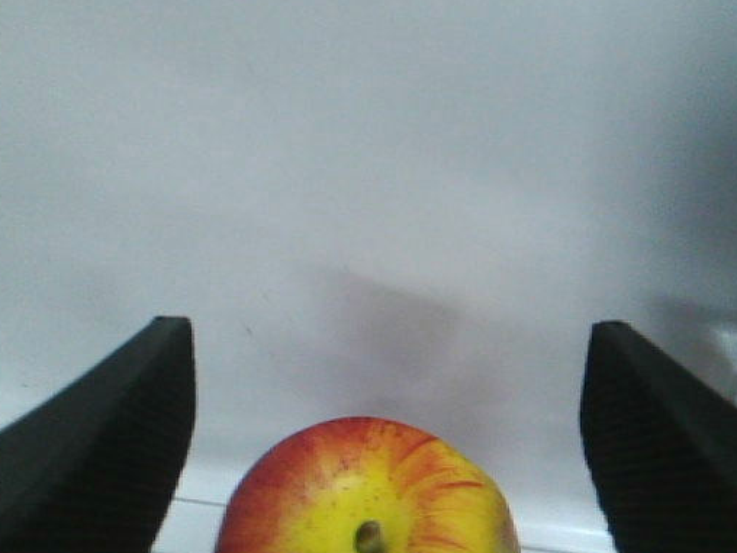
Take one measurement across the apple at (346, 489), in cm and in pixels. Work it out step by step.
True span: about 6.4 cm
Edges: (237, 489), (498, 489)
Span in the image = 498 - 237 = 261 px
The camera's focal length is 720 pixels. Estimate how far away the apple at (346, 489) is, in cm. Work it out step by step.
Distance from the camera = focal length * true span / span in the image = 720 * 6.4 / 261 = 17.7 cm
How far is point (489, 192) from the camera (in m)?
0.186
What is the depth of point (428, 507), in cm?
16.7
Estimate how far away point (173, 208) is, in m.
0.196
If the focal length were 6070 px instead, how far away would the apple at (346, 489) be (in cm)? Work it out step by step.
Distance from the camera = focal length * true span / span in the image = 6070 * 6.4 / 261 = 148.8 cm
